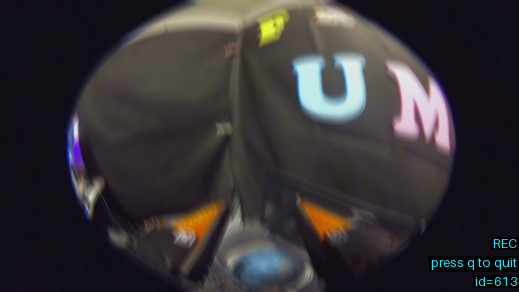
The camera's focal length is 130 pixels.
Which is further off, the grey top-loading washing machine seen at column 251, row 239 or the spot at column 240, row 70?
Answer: spot at column 240, row 70
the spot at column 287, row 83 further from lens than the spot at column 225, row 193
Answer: No.
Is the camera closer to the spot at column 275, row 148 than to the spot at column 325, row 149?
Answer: No.
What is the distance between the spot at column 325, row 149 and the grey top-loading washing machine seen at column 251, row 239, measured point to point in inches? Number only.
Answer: 18
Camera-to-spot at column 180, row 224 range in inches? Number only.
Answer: 3
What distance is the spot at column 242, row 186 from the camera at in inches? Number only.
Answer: 40
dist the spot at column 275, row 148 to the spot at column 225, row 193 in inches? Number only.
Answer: 28
